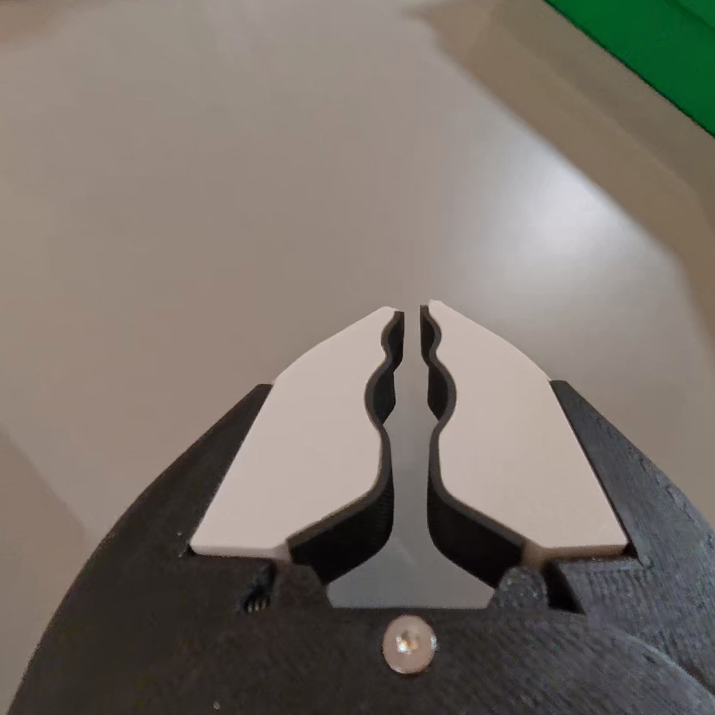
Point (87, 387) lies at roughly 18.8 cm from the camera.
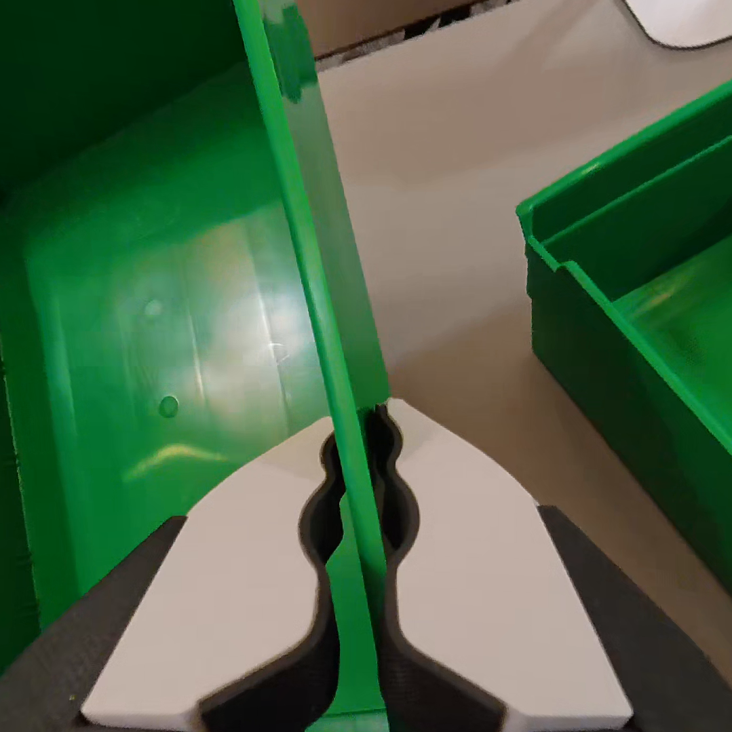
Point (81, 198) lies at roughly 26.3 cm from the camera.
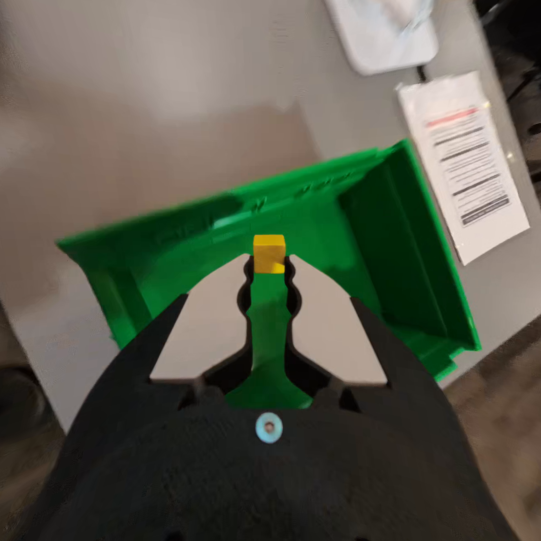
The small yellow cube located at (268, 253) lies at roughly 14.2 cm from the camera.
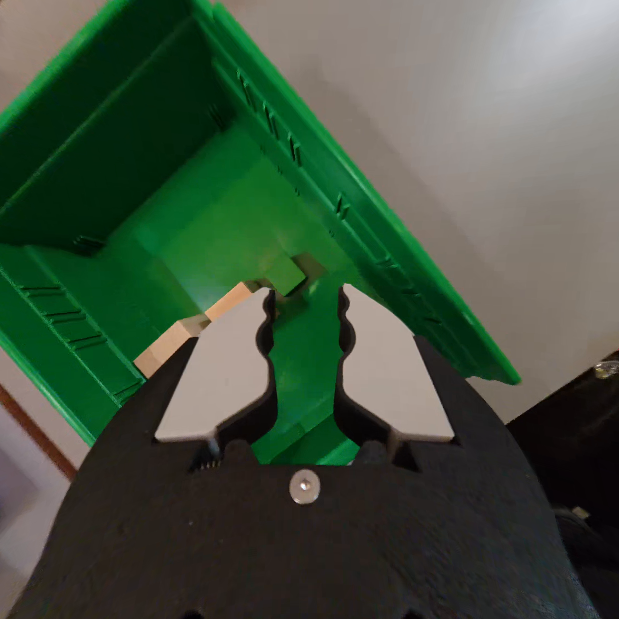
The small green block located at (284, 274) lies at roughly 20.9 cm from the camera.
